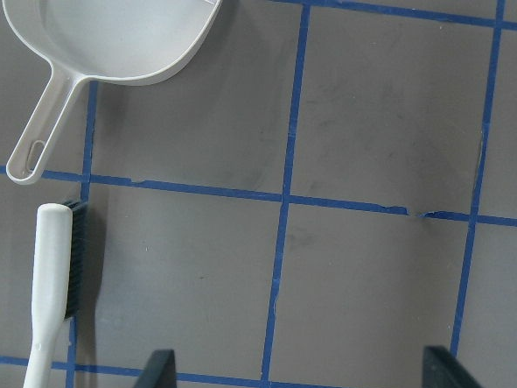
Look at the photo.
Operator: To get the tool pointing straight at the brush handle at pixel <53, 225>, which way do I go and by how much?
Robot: left by 245 mm, up by 16 mm
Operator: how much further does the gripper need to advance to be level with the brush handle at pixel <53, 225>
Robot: 283 mm
